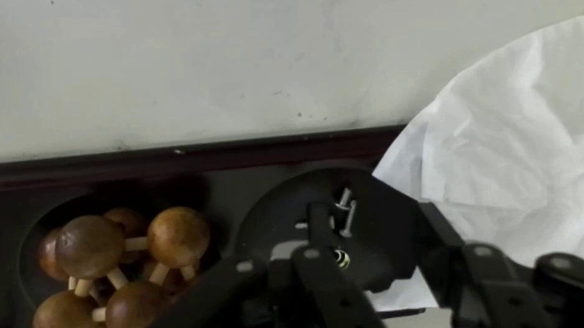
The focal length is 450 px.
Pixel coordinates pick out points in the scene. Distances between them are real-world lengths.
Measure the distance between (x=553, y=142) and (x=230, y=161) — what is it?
0.139 meters

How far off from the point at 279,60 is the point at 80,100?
8.0 cm

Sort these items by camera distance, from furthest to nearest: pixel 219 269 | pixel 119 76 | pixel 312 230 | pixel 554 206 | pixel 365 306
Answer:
pixel 554 206, pixel 119 76, pixel 312 230, pixel 219 269, pixel 365 306

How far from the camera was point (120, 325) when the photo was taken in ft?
0.516

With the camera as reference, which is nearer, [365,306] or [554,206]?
[365,306]

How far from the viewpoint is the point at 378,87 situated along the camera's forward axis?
193 mm

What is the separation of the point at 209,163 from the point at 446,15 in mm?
113

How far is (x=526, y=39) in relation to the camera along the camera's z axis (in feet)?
0.623

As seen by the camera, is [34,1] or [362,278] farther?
[362,278]

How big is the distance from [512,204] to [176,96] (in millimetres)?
145

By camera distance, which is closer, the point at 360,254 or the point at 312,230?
the point at 312,230

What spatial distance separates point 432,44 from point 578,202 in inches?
3.76

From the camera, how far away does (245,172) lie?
0.195m

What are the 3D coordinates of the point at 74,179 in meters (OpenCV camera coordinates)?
(-0.089, 0.006, 0.185)

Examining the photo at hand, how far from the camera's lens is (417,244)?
0.557 ft

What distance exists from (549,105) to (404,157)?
2.63 inches

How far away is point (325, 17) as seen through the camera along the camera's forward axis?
0.176 meters

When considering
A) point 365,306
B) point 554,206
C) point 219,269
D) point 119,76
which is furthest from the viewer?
point 554,206

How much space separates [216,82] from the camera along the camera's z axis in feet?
0.601

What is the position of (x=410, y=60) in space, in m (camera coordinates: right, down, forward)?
(0.049, -0.043, 0.189)

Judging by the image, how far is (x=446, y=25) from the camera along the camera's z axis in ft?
0.605

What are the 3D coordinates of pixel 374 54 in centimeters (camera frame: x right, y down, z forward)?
(3.4, -4.5, 18.6)

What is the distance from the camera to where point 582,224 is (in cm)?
19.1
